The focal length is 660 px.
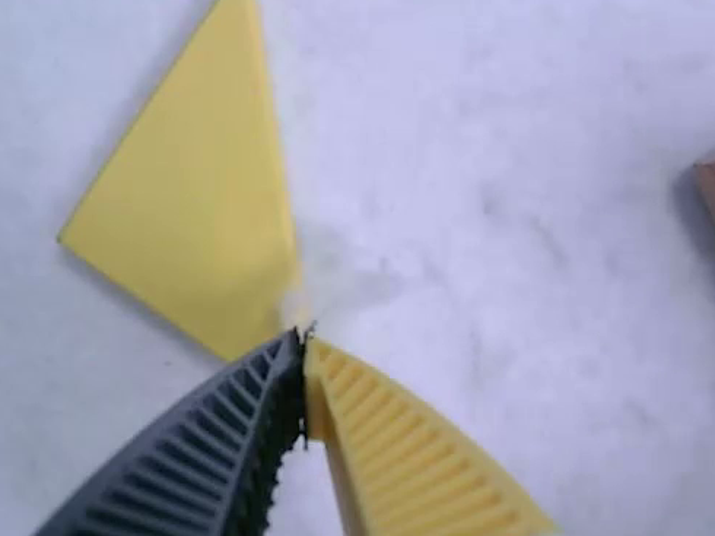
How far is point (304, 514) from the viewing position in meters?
0.156

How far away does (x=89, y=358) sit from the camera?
148 millimetres

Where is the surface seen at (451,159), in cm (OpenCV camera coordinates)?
(2.0, -2.3, 14.3)

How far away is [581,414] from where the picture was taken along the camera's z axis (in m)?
0.153

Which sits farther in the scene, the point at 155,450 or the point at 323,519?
the point at 323,519

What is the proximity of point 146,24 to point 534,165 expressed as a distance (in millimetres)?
88

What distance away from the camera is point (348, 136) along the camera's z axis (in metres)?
0.141

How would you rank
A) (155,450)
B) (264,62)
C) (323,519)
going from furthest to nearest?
1. (323,519)
2. (264,62)
3. (155,450)

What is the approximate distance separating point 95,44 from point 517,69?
0.294 feet

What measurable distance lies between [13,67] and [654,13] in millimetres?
136

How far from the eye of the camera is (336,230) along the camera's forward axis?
14.5 cm

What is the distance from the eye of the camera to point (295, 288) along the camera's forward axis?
14.2cm

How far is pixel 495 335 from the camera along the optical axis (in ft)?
0.492

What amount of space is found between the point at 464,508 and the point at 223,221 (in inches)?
3.01

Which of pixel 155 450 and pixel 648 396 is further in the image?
pixel 648 396

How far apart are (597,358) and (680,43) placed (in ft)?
0.231

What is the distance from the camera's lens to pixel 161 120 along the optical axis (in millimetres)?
133

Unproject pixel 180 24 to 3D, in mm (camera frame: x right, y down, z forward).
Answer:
(-37, -51, 136)

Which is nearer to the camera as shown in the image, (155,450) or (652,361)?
(155,450)

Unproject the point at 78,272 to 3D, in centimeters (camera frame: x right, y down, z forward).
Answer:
(-6.2, 0.1, 14.5)

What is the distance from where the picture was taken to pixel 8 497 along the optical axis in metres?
0.153

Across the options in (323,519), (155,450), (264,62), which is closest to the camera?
(155,450)

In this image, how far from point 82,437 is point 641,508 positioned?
5.11 inches
